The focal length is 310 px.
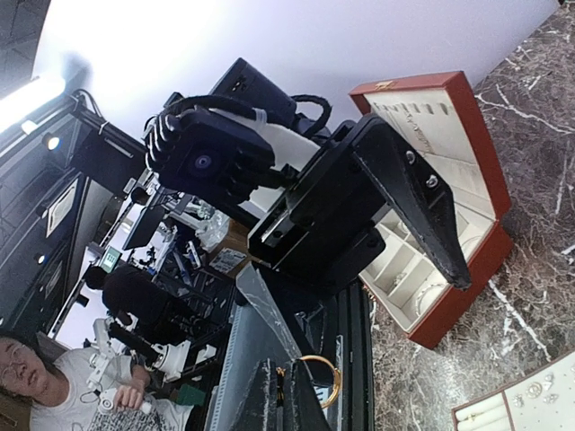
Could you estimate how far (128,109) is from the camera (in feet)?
2.249

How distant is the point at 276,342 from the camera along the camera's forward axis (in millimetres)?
636

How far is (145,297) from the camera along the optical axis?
2457 millimetres

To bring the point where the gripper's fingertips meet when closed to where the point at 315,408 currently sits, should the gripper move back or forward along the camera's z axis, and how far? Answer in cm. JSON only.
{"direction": "back", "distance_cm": 2.9}

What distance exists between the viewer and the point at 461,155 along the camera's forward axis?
0.311 meters

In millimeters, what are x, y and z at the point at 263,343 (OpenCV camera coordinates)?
(-35, 296, 675)

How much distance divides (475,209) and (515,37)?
0.499m

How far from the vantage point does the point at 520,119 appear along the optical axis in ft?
1.231

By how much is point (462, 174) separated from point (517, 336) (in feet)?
0.669

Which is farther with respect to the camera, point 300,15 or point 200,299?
point 200,299

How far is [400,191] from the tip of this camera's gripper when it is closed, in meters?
0.088

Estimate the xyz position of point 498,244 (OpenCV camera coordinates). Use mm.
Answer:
(260, 34, 300)

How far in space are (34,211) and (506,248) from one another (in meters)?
4.567

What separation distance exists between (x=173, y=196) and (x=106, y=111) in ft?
1.310

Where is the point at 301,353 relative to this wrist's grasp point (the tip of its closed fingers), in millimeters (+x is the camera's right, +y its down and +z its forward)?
(9, 7, 30)

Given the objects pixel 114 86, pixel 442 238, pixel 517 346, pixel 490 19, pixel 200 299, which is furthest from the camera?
pixel 200 299

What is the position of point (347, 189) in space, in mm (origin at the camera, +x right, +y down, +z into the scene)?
(36, -14, 158)

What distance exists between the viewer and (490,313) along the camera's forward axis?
292 mm

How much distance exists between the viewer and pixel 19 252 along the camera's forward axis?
2940 mm

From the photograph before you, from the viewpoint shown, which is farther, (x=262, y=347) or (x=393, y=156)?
(x=262, y=347)

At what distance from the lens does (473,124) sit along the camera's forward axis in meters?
0.245

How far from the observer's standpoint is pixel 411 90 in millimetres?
293

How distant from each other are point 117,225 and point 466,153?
14.889 ft

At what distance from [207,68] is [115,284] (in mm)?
2281

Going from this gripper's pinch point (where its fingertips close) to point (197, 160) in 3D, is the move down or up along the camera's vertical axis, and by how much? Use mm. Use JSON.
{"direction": "up", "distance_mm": 77}

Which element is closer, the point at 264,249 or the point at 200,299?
the point at 264,249

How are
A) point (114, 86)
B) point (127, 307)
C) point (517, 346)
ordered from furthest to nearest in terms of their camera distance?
point (127, 307) > point (114, 86) > point (517, 346)
